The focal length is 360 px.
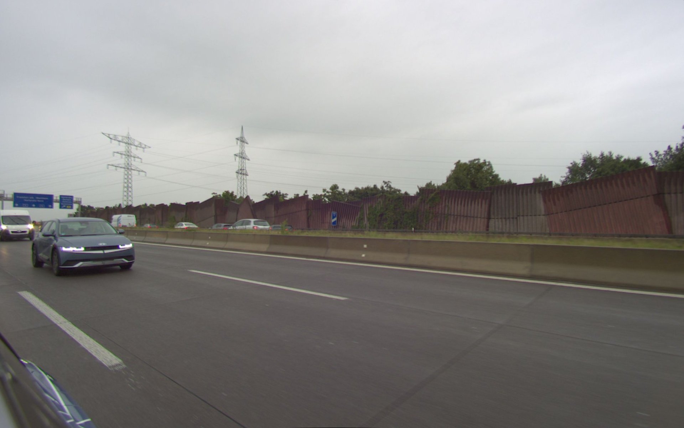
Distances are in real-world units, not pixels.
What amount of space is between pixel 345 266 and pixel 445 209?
77.3 feet

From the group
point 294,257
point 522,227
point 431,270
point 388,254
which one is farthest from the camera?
point 522,227

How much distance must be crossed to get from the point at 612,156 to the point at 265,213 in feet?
207

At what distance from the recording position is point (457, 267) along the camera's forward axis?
997cm

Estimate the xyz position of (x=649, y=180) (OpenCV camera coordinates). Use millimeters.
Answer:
(20746, -2074, 23572)

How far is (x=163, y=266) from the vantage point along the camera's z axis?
11.5 metres

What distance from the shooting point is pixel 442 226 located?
32.7 metres

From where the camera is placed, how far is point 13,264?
1264cm

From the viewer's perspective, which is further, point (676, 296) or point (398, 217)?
point (398, 217)

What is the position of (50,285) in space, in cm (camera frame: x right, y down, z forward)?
(-675, 167, 837)

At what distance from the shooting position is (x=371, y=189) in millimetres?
46901

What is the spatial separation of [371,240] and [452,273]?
3319 mm

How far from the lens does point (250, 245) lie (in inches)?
656

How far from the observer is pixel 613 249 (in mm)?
7841

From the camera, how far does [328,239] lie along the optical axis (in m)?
13.5

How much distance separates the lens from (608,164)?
2440 inches

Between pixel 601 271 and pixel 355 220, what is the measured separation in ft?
104

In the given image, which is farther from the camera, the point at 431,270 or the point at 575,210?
the point at 575,210

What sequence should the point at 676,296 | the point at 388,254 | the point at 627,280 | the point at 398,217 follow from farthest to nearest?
the point at 398,217 → the point at 388,254 → the point at 627,280 → the point at 676,296

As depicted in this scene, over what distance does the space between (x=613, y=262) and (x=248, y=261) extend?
10.5 metres

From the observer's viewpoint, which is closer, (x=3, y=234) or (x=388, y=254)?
(x=388, y=254)

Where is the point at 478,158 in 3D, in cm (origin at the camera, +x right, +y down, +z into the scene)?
(1636, -604, 4108)

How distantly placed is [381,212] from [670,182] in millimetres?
21939
